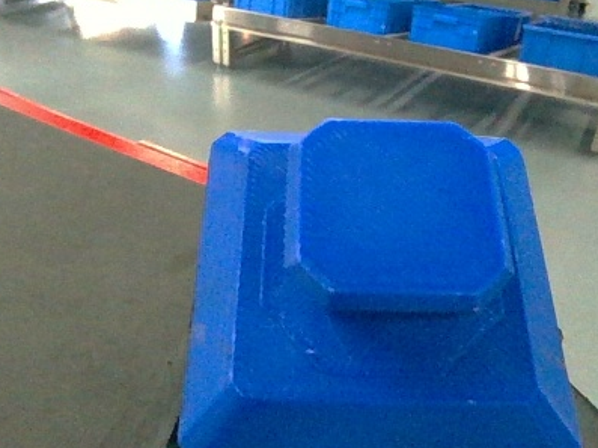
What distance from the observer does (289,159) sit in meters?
0.074

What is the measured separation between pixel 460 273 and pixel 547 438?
0.022 meters

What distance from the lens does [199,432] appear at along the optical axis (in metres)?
0.068

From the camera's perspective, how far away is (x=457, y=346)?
6.7 centimetres

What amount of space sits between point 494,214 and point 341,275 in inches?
0.75

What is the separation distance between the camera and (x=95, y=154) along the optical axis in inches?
24.90

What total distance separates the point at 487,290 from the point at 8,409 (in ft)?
1.149

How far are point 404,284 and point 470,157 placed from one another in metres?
0.021

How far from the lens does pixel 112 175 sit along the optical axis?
1.950 ft

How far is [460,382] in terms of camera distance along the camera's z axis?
0.066 meters

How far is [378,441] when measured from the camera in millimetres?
68

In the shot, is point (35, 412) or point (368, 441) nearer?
point (368, 441)

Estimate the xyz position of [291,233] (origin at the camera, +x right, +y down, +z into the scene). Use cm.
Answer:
(-0.1, 0.1, 6.4)

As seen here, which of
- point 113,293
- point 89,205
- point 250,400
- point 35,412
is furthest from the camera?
point 89,205

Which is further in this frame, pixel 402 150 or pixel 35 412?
pixel 35 412

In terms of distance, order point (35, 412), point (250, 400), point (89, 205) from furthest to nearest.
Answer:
point (89, 205) → point (35, 412) → point (250, 400)

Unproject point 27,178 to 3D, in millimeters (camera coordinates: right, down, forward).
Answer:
(-260, -43, 583)

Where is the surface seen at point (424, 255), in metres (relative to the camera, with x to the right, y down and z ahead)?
(0.013, 0.003, 0.063)

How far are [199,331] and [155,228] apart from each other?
45.7 cm

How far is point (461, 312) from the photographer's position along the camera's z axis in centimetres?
6.5

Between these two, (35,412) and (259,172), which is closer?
(259,172)

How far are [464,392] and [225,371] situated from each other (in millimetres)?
26

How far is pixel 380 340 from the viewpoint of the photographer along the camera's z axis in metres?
0.066
